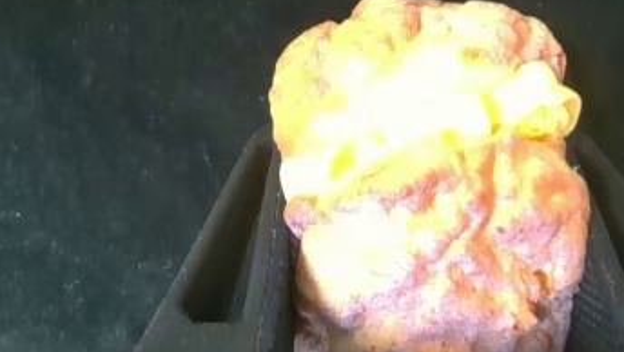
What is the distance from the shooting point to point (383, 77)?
0.09 metres

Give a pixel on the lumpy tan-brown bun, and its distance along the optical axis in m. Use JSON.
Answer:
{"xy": [429, 204], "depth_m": 0.084}

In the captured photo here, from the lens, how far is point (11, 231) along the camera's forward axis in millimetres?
147

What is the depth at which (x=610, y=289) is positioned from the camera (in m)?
0.08

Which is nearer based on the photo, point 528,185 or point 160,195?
point 528,185

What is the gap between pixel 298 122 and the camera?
9.7 centimetres

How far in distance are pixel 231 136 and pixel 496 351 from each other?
7.4 cm

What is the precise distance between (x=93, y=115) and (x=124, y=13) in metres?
0.02

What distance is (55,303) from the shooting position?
5.99 inches

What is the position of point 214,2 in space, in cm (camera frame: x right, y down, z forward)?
(-2.0, -3.6, 12.4)

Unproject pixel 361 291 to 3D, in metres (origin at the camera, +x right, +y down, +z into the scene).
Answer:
(0.008, 0.017, 0.088)

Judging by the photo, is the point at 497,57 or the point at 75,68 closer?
the point at 497,57

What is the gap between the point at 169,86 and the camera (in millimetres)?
131

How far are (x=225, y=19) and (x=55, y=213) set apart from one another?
2.43 inches

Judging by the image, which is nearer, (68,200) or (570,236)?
(570,236)

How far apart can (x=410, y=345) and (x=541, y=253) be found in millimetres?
24

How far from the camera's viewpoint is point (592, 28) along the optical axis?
117 millimetres

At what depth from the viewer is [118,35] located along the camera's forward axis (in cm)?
12.9
